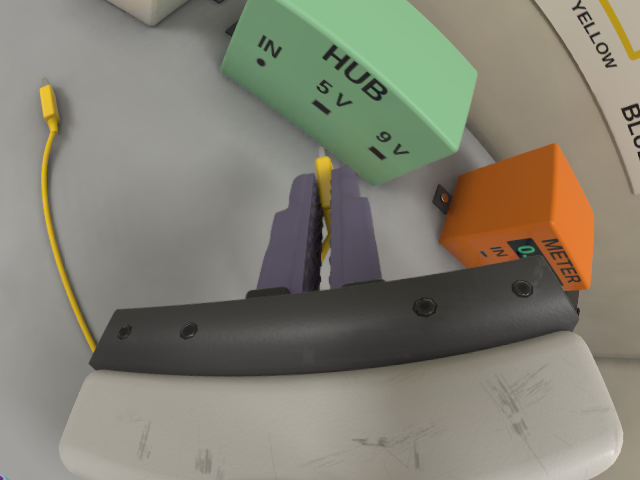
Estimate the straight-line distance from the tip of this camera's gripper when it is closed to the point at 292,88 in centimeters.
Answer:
9.9

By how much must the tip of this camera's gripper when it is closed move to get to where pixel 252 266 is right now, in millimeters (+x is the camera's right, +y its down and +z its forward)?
(-49, 42, 65)

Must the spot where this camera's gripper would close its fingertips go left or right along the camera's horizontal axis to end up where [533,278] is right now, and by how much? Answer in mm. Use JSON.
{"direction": "right", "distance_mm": 40}

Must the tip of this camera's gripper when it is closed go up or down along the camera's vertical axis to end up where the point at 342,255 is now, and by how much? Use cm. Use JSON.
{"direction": "down", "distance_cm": 2.8}

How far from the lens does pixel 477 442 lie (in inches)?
1.42

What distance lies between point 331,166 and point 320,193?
0.048 feet

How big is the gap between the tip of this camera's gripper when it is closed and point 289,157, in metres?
0.099

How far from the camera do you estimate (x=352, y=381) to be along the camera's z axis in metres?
0.050

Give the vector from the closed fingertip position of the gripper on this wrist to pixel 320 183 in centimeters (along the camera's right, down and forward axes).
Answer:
(-0.3, -0.2, -0.4)

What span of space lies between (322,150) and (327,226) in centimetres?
3.7

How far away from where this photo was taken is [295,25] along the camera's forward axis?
0.155 meters

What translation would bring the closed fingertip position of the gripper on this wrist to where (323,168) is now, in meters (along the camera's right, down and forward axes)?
(-0.002, -0.009, -0.002)

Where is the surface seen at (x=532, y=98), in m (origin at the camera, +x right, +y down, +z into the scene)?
(0.234, -0.156, 0.281)

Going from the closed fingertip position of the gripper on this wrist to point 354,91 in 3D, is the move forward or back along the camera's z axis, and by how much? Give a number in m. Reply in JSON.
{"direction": "forward", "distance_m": 0.033}

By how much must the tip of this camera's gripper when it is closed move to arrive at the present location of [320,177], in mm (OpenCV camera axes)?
(-3, -5, -3)

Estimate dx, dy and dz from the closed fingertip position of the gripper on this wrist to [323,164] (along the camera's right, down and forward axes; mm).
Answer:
(-2, -11, -2)

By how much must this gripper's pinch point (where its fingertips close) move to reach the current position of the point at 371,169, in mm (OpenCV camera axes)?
(37, -31, 97)

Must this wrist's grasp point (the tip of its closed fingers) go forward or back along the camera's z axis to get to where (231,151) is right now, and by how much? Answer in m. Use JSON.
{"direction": "forward", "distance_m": 0.068}

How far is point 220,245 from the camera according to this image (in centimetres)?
20.8
